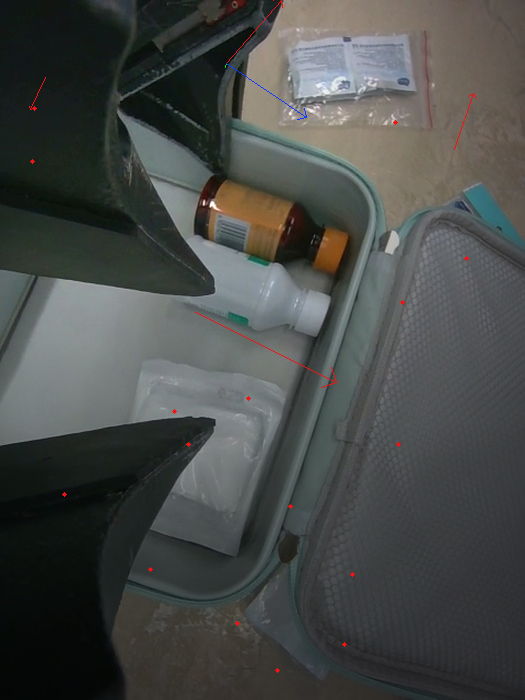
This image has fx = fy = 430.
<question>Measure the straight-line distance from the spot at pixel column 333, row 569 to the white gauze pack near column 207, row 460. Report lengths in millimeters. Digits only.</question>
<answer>113</answer>
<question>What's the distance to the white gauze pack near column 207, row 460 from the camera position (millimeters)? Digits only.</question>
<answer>284</answer>
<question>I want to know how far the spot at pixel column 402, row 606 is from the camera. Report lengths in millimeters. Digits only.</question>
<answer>208</answer>
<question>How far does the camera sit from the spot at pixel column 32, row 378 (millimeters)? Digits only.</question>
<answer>294</answer>
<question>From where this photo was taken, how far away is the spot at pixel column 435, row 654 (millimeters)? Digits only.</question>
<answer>210</answer>
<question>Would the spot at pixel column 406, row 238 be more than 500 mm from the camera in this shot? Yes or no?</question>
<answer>No</answer>
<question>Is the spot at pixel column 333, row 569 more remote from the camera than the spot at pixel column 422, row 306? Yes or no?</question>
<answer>No</answer>
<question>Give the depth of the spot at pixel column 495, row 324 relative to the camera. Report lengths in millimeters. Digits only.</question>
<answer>252</answer>
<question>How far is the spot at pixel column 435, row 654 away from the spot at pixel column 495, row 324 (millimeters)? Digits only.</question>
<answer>180</answer>
